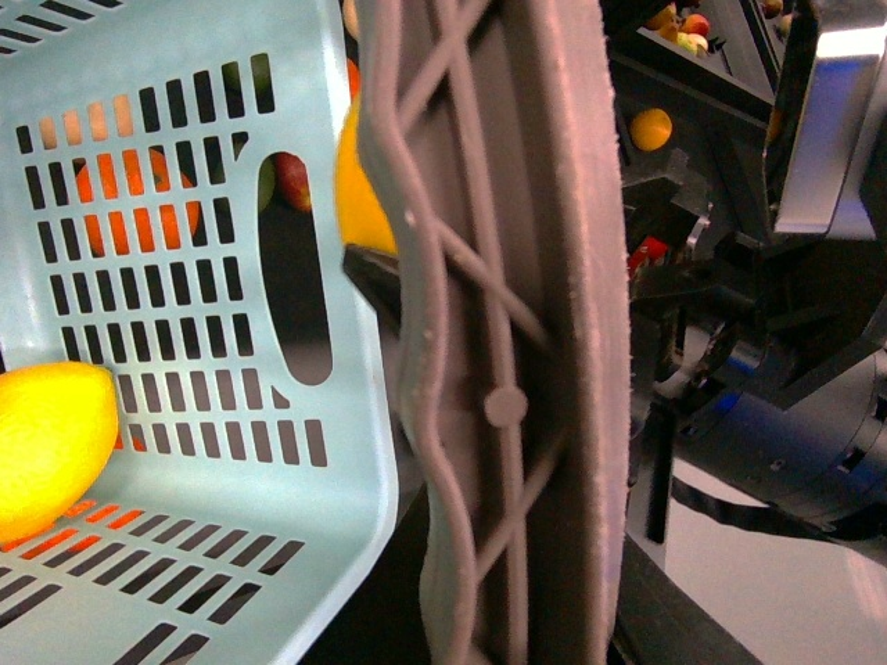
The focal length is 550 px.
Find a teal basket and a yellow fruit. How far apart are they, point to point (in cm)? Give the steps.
Teal basket: at (236, 520), depth ≈ 27.0 cm
Yellow fruit: at (60, 405), depth ≈ 26.7 cm
Difference in the image plane ≈ 10.2 cm
Depth difference = 27.0 - 26.7 = 0.3 cm
Straight-line distance = sqrt(difference in the image plane^2 + depth difference^2) = sqrt(10.2^2 + 0.3^2) = 10.2 cm
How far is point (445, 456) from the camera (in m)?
0.068
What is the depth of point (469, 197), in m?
0.065
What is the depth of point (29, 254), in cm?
28.9
